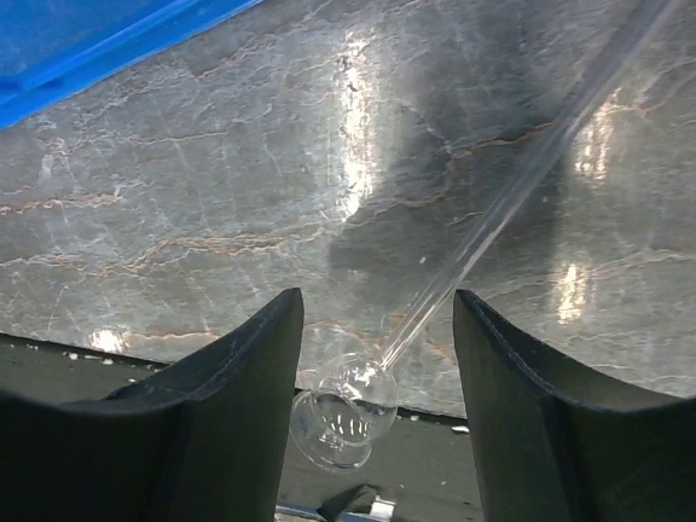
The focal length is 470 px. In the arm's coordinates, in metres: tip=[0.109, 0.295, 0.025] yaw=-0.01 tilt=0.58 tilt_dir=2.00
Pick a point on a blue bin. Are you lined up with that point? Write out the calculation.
Blue bin: pixel (87, 7)
Spot straight below the gripper: (390, 278)
Gap right in the picture: about -0.100 m
Gap up in the picture: about 0.088 m
Picture right, in the arm's axes = (cos(yaw), sin(yaw)) = (cos(-0.01), sin(-0.01)) = (1.000, -0.010)
Picture up, in the arm's axes = (-sin(yaw), cos(yaw)) = (0.010, 1.000)
Move = gap right * picture right + gap up * picture up = -0.100 * (1.000, -0.010) + 0.088 * (0.010, 1.000) = (-0.099, 0.089) m
Target = tip + move = (0.109, 0.295) + (-0.099, 0.089) = (0.010, 0.384) m
Length of the move = sqrt((-0.099)^2 + 0.089^2) = 0.133 m
Lined up (within 0.02 m)? 0.133 >= 0.02, so no
